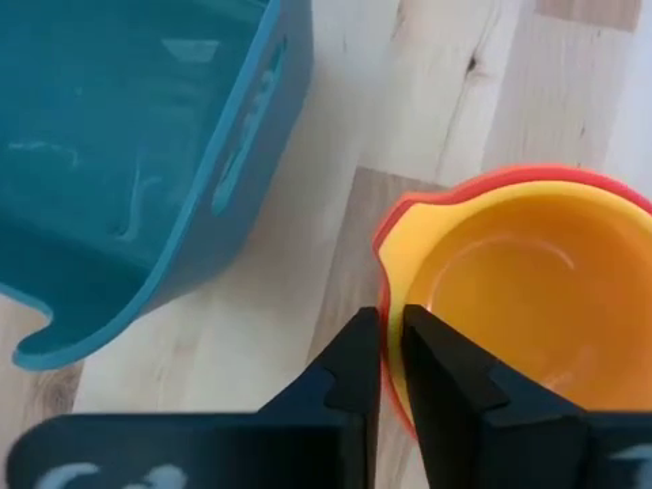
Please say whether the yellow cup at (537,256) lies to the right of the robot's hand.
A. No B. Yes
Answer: B
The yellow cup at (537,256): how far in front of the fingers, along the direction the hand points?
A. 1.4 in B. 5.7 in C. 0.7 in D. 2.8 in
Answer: C
